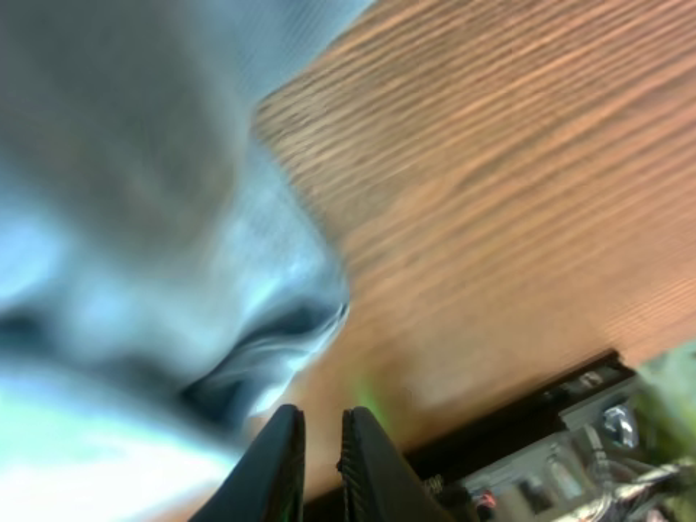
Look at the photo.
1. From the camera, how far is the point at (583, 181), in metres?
~0.157 m.
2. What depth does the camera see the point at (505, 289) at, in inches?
~7.4 in.
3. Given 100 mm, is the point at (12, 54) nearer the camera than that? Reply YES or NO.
YES.
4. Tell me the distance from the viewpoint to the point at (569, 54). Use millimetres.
~118 mm.
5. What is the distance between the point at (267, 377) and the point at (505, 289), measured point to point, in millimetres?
~98 mm.
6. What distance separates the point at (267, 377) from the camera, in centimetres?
~15.7 cm.
